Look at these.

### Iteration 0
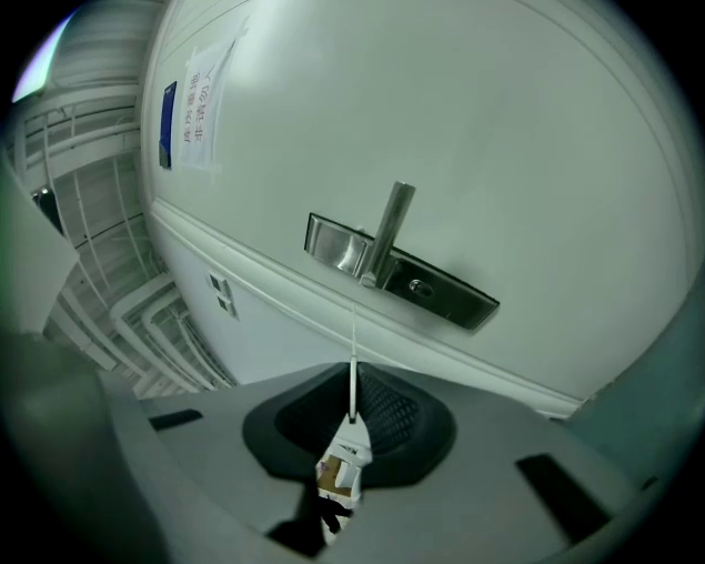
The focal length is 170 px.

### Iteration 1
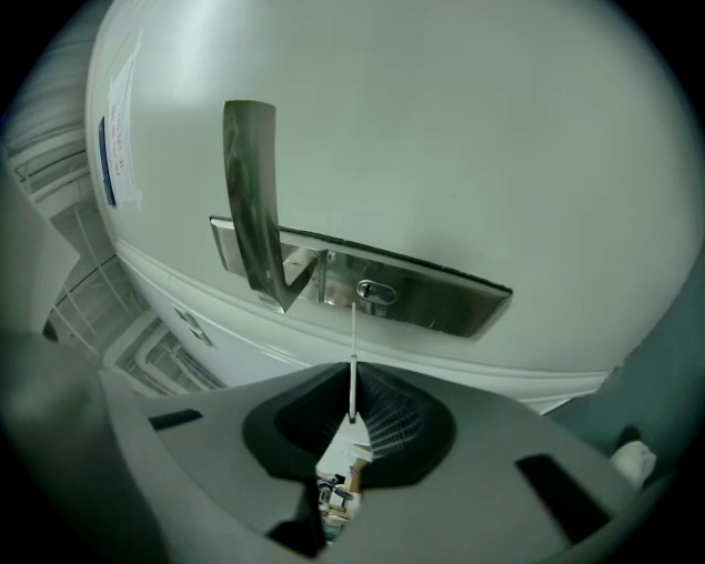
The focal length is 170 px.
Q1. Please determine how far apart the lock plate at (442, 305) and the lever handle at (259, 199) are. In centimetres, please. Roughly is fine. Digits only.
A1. 15

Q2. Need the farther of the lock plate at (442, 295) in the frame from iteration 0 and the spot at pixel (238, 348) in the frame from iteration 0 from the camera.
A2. spot at pixel (238, 348) in the frame from iteration 0

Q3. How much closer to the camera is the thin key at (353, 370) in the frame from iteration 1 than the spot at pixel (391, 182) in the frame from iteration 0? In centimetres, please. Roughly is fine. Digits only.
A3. 9

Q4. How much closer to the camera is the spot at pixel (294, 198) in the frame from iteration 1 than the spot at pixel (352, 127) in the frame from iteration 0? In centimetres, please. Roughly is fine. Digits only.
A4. 4

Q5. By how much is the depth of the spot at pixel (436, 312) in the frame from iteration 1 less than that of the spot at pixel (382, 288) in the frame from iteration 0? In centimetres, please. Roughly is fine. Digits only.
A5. 12

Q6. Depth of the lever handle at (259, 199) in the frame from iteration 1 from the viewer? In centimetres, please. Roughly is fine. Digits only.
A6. 7

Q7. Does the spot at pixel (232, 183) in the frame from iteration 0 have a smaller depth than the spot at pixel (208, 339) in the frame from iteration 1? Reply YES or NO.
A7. YES

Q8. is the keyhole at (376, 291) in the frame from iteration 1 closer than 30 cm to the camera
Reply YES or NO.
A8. YES

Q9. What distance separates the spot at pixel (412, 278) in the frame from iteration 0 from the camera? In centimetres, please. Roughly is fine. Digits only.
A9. 23

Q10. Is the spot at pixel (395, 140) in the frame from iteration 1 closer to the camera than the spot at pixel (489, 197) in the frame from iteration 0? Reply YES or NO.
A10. YES

